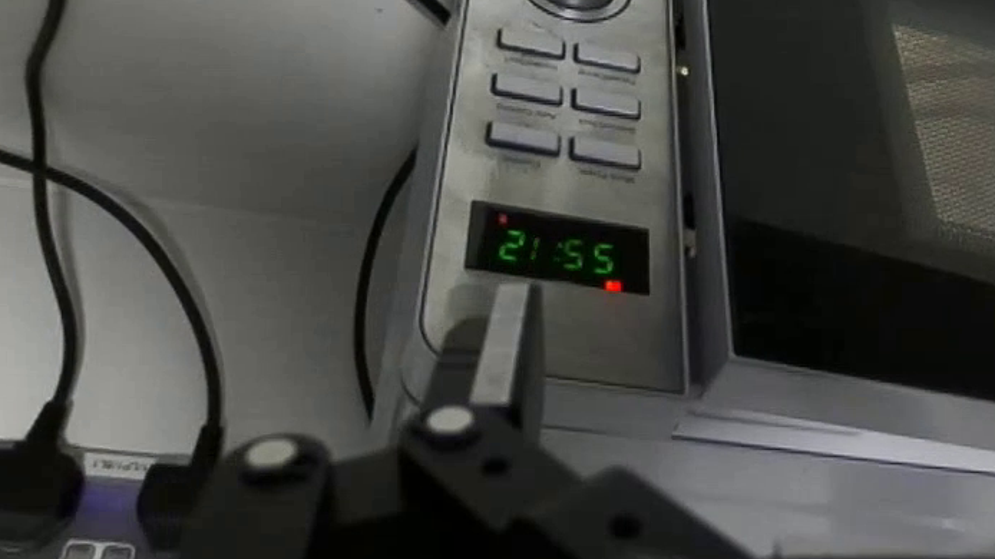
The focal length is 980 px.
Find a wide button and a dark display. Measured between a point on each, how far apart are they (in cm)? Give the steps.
Wide button: pixel (528, 139), depth ≈ 31.0 cm
Dark display: pixel (528, 242), depth ≈ 28.9 cm
Offset across the image ≈ 3.2 cm
Depth offset = 31.0 - 28.9 = 2.1 cm
Distance = √(offset across the image² + depth offset²) = √(3.2² + 2.1²) = 3.8 cm
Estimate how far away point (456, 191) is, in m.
0.292
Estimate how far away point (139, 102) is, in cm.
54.3
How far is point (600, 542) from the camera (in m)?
0.088
